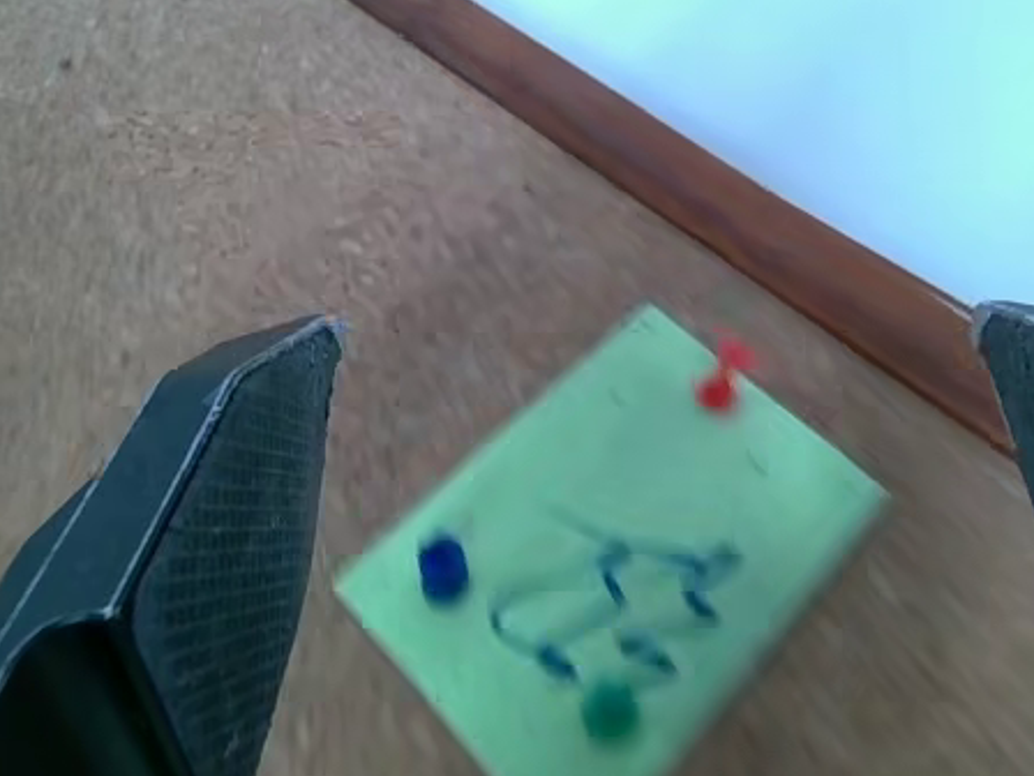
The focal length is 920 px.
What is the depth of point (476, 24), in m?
0.21
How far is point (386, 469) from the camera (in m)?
0.16
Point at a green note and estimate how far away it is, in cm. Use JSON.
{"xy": [612, 592], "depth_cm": 14.6}
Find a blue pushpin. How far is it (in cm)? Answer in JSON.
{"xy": [444, 564], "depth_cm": 14.7}
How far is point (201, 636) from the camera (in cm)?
6.7
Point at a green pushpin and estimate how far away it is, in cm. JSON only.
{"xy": [608, 710], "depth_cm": 13.7}
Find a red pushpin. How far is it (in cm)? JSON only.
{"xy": [725, 370], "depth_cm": 16.7}
